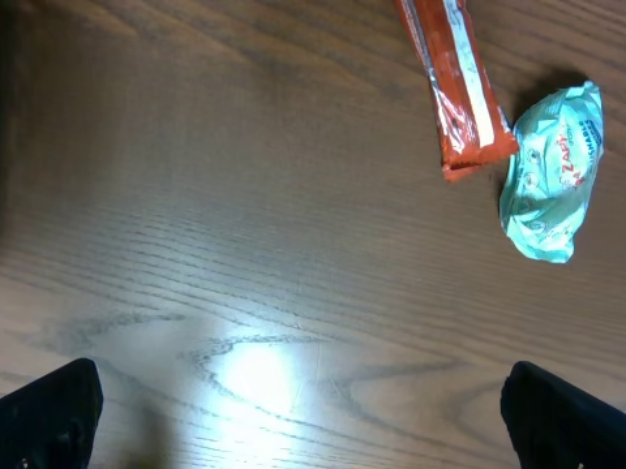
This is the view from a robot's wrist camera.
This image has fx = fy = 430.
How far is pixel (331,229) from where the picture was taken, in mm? 309 mm
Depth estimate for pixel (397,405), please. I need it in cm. 34.7 cm
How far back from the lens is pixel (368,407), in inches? 13.6 in
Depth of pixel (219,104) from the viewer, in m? 0.282 m
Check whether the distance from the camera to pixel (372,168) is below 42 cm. yep
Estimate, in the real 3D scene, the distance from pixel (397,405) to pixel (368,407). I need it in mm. 24 mm
